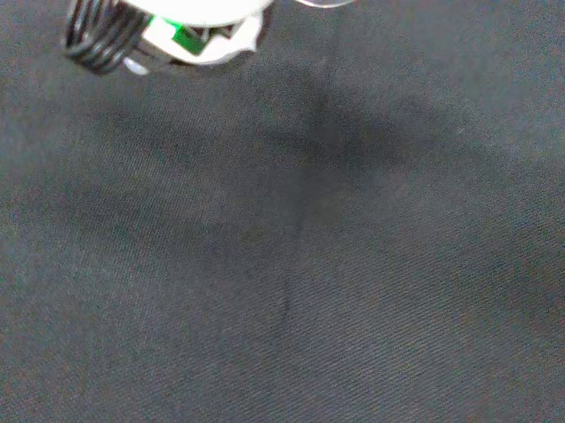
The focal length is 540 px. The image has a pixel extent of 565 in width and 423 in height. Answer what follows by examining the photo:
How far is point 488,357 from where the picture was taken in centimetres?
14.0

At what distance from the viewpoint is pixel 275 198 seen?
0.495ft

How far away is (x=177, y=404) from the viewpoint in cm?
12.3

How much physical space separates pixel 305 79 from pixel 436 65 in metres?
0.047

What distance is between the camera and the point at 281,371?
13.0cm

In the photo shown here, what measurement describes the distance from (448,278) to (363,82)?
0.069 m

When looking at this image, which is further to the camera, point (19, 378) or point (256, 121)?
point (256, 121)

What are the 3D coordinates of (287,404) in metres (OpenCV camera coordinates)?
(0.001, 0.045, 0.127)

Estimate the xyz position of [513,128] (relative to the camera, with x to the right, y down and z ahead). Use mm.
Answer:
(74, -27, 176)

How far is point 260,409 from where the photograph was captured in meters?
0.125

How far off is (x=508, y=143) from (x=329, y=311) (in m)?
0.084

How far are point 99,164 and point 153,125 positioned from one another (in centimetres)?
1.9

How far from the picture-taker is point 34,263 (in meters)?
0.132

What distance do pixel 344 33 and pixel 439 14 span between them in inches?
1.51

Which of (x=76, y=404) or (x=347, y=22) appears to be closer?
(x=76, y=404)

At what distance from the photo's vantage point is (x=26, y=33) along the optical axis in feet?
0.535

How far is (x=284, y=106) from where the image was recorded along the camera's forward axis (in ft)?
0.545

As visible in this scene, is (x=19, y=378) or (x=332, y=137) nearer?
(x=19, y=378)

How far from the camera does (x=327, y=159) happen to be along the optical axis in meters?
0.160

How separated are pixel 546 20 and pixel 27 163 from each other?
0.186 m

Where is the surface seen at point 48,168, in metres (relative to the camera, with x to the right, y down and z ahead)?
(-0.063, -0.012, 0.144)
